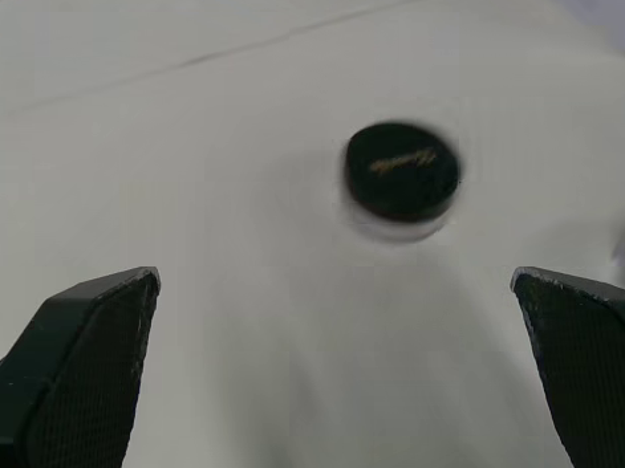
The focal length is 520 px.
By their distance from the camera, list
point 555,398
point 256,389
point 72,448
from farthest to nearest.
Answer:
1. point 256,389
2. point 555,398
3. point 72,448

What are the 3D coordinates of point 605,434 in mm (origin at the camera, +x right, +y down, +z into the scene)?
(42, 28, 74)

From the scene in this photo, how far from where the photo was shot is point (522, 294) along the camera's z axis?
0.103 metres

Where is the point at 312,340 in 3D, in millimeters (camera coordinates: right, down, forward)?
(0, 43, 211)

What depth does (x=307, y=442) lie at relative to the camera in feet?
0.605

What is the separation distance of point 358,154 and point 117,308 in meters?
0.172

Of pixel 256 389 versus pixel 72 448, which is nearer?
pixel 72 448

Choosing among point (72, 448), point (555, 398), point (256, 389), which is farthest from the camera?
point (256, 389)

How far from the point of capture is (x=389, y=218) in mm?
221

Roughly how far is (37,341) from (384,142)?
196 mm

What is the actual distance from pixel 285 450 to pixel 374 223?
99mm

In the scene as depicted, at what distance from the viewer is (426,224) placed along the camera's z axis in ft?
0.751

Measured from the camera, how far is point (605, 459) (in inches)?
2.92

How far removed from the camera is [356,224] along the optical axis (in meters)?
0.239

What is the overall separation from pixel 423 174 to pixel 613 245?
0.092 m

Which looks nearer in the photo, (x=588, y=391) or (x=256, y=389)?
(x=588, y=391)

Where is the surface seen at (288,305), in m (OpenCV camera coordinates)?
(-0.010, 0.030, 0.221)

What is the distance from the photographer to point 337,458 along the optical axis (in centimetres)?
18.0

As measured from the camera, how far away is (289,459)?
7.11 inches

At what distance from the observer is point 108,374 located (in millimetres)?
74

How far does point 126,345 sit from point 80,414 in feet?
0.060
